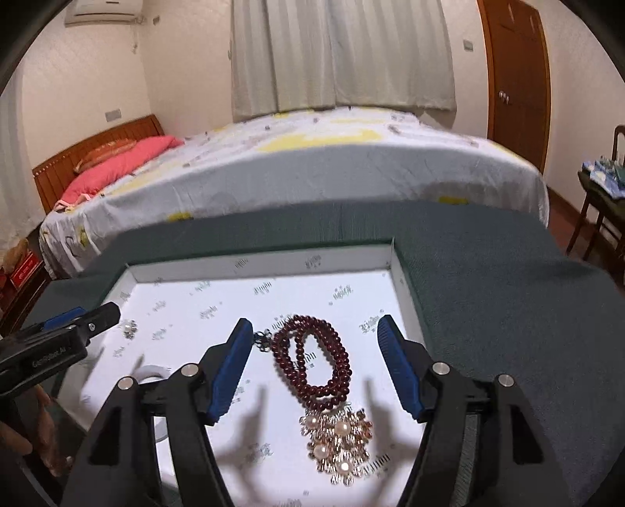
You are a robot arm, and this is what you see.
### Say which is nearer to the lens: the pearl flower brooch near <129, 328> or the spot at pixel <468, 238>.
the pearl flower brooch near <129, 328>

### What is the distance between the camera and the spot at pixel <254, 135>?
approx. 77.0cm

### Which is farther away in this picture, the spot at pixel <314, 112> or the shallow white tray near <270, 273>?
the spot at pixel <314, 112>

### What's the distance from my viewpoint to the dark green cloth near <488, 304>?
approx. 17.4cm

